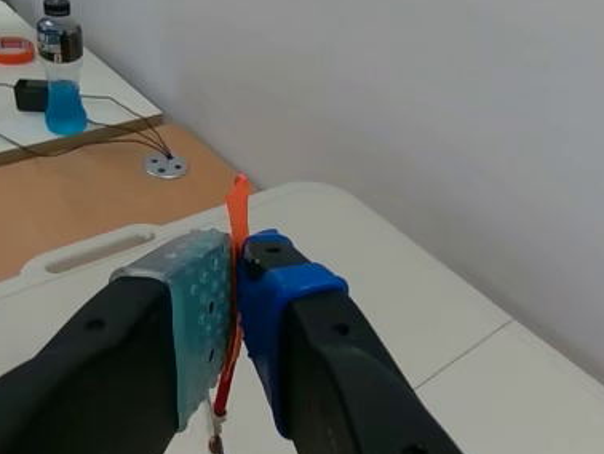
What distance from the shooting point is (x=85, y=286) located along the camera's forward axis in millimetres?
536

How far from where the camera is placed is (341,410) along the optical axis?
0.242 feet

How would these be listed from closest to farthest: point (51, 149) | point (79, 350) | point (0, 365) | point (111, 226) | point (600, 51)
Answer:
1. point (79, 350)
2. point (0, 365)
3. point (600, 51)
4. point (111, 226)
5. point (51, 149)

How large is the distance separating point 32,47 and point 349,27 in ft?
2.55

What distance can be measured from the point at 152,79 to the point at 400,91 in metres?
0.60

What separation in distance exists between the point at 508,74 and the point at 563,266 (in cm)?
21.7

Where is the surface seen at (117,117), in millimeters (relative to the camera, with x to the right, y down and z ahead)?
(-333, -198, 1130)

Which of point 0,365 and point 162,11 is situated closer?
point 0,365

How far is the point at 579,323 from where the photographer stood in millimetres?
699

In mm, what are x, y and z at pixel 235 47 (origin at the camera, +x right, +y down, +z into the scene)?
(-103, -280, 979)

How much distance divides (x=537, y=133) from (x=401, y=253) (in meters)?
0.19

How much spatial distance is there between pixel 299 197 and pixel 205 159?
0.45 metres

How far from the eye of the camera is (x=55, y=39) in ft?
3.16

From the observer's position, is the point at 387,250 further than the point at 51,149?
No

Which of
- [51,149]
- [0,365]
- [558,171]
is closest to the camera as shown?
[0,365]

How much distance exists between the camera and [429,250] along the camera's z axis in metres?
0.82

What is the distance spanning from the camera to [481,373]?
53.5cm

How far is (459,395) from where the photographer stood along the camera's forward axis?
512 mm

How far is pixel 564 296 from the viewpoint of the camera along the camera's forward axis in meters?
0.70

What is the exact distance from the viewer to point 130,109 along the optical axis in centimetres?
116.2

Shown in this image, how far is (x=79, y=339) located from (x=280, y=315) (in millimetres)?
32

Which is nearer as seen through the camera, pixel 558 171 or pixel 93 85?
pixel 558 171

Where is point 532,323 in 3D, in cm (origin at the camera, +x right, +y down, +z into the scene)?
(27.6, 11.6, 74.5)
